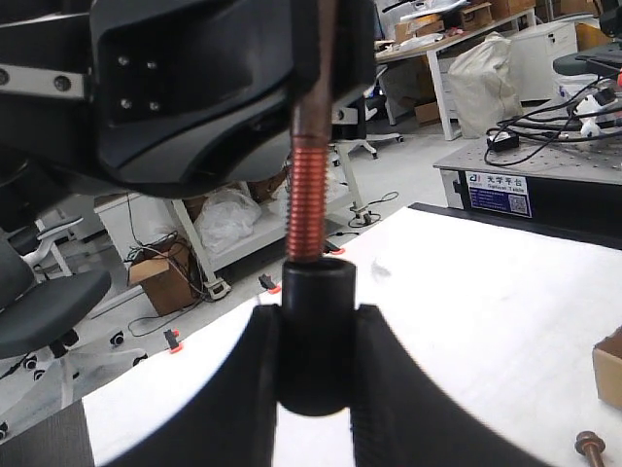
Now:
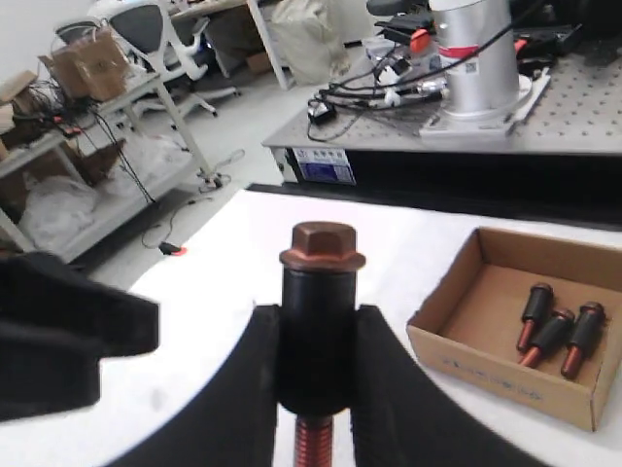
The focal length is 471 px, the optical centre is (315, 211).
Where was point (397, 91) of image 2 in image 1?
[597, 122]
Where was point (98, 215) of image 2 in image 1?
[258, 228]
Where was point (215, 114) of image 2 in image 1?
[375, 155]
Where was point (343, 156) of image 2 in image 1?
[522, 184]
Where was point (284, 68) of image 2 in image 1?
[452, 120]
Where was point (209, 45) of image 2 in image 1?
[381, 91]
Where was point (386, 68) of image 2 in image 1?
[587, 97]
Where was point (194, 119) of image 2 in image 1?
[355, 157]
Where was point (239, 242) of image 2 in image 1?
[396, 251]
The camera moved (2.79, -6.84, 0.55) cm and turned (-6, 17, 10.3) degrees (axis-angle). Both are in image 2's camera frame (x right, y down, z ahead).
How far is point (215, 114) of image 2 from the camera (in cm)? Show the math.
Match in image 1: (375, 155)
Lens distortion: small
Without the rotation = (375, 155) rotated by (6, -17, -10.3) degrees = (219, 106)
Shift in y = 106 − 114 = -8 px, too small to triangulate
Depth ≈ 399.5 cm
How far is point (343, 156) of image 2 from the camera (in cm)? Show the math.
Match in image 1: (522, 184)
Lens distortion: small
Without the rotation = (522, 184) rotated by (6, -17, -10.3) degrees = (361, 116)
Shift in y = 116 − 156 = -40 px
Pixels from centre = 116 − 211 = -95 px
Depth = (focal length × move down − pixels from centre × move ahead) ÷ shift = (471 × (-6.84) − (-95) × 0.55) ÷ (-40) = (-3221.64 − (-52.25)) ÷ (-40) = -3169.39 ÷ (-40) = 79.2 cm
